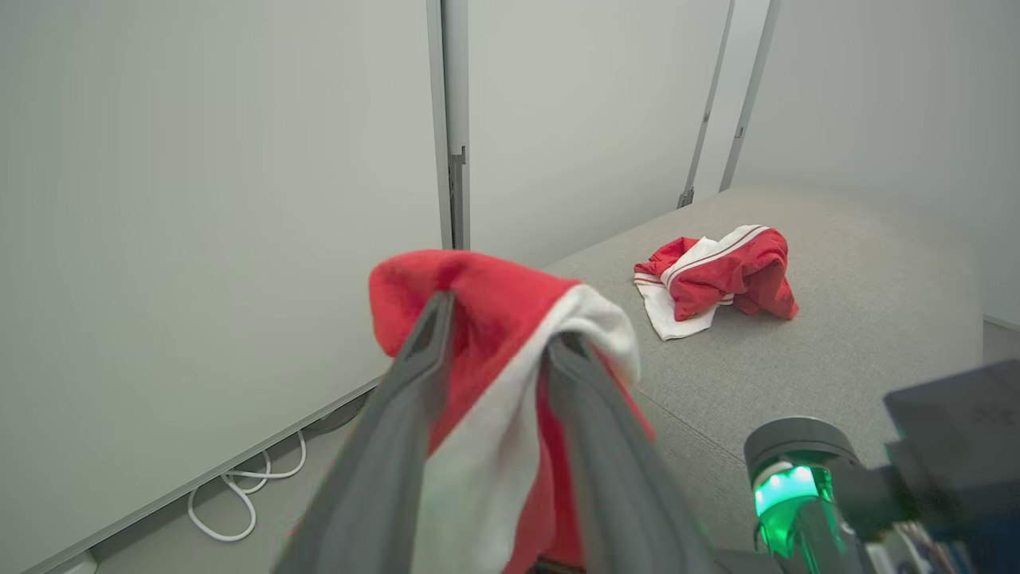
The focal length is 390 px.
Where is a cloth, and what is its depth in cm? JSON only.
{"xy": [703, 273], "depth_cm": 45.4}
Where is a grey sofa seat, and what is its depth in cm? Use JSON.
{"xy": [883, 332], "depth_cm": 46.7}
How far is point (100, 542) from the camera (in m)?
0.568
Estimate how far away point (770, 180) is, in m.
1.275
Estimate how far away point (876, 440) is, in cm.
34.1
